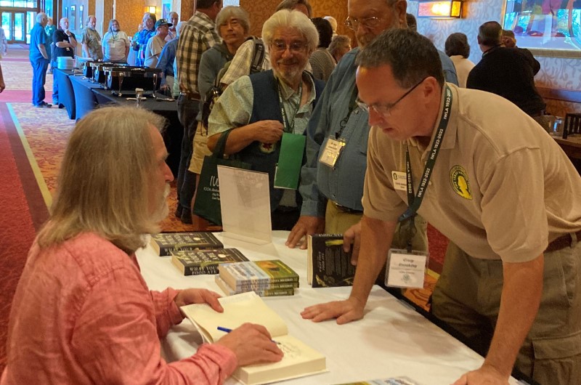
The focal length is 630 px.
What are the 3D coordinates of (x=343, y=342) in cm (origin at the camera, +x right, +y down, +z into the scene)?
(13, 36, 151)

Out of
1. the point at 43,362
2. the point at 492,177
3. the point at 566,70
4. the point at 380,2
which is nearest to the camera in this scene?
the point at 43,362

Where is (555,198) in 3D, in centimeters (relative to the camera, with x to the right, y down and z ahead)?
(64, 1, 152)

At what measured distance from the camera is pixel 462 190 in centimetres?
144

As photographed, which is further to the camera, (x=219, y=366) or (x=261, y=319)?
(x=261, y=319)

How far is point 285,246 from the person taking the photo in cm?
223

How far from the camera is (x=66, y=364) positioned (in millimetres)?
1112

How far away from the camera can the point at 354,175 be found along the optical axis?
80.9 inches

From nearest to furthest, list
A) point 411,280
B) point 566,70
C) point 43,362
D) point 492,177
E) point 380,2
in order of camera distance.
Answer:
1. point 43,362
2. point 492,177
3. point 411,280
4. point 380,2
5. point 566,70

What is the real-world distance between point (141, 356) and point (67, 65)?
12093 mm

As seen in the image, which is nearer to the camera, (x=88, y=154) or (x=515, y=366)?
(x=88, y=154)

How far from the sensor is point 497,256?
162cm

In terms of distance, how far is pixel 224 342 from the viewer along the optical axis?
130 cm

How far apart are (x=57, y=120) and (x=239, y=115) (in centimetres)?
910

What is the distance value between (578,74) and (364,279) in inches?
204

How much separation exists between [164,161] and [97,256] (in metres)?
0.29

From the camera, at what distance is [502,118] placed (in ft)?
4.44

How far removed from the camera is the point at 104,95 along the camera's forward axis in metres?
6.98

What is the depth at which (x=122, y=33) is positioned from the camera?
13.6 meters

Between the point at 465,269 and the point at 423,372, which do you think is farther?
the point at 465,269

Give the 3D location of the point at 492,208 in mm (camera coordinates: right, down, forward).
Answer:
(424, 34, 1324)

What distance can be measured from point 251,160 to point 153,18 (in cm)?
1120

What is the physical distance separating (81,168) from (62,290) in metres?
0.23
